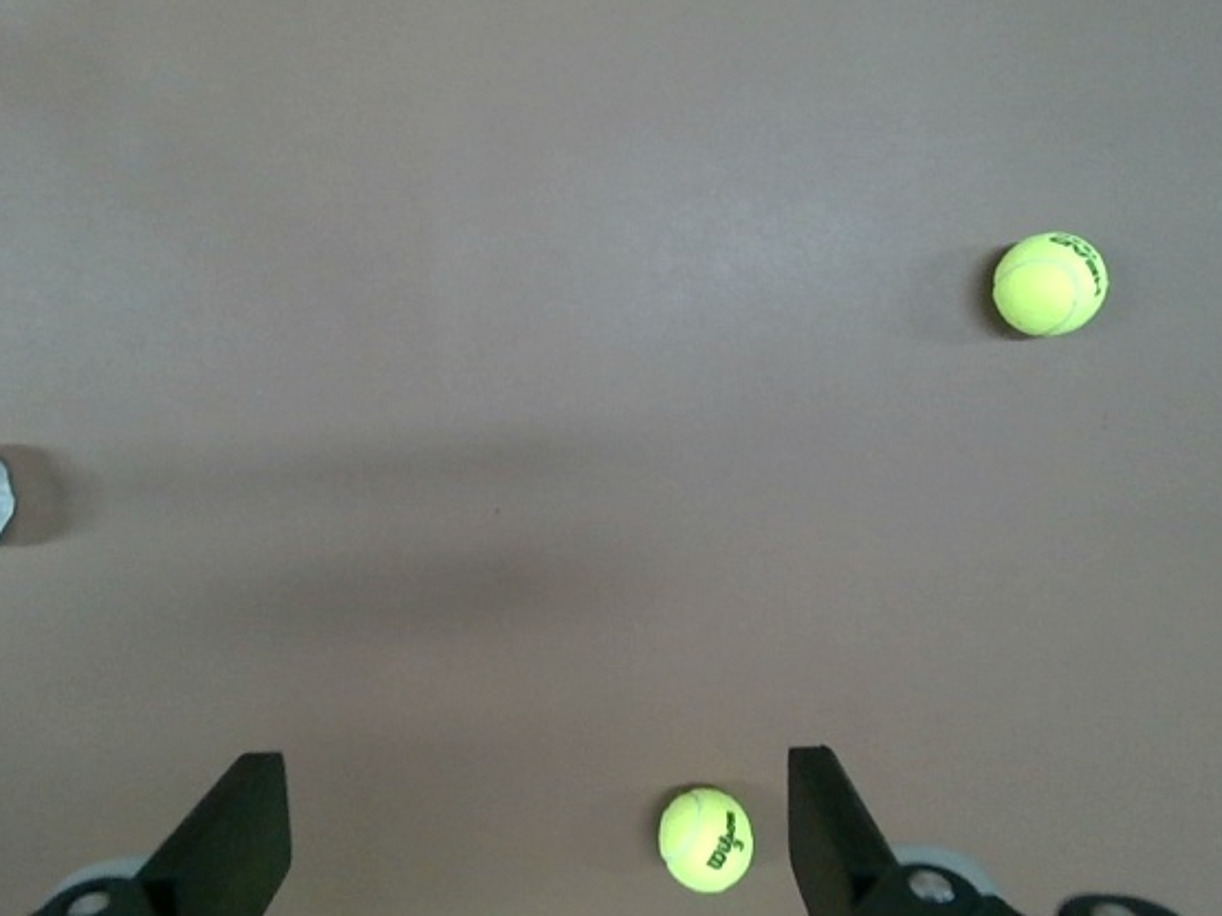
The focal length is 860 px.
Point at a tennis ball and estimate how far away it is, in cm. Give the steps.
Location: (1053, 276)
Edge pixels: (1050, 234), (1050, 335)
Size in pixels = 335 - 234 = 101 px
Actual size ≈ 6.4 cm
Depth = focal length · actual size / size in pixels = 860 · 6.4 / 101 = 54.5 cm
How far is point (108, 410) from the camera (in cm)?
61.6
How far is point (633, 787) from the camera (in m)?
0.647
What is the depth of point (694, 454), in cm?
60.9
